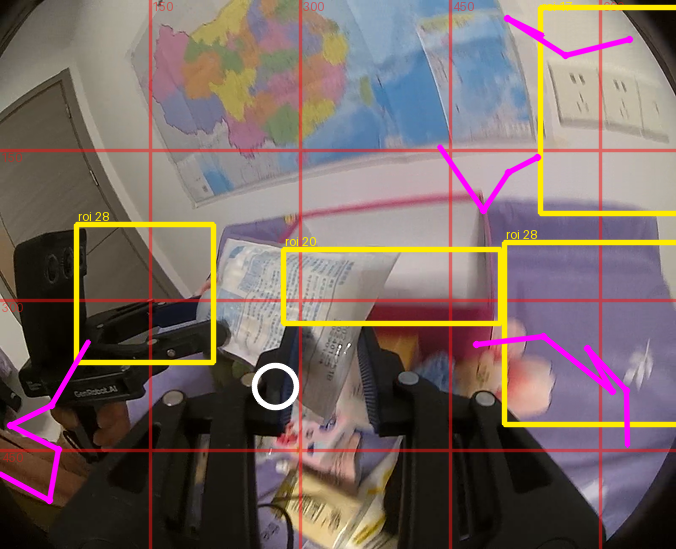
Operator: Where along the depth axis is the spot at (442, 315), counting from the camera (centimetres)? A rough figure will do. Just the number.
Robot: 19
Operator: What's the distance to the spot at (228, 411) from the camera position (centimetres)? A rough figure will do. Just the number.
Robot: 6
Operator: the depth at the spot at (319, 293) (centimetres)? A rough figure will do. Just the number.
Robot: 13
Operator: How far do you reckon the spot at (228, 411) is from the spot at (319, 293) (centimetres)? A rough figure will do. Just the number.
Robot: 7
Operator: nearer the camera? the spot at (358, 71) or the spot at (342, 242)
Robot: spot at (358, 71)
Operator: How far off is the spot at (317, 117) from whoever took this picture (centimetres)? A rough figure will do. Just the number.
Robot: 39
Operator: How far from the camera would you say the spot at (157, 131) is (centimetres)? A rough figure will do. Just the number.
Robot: 62
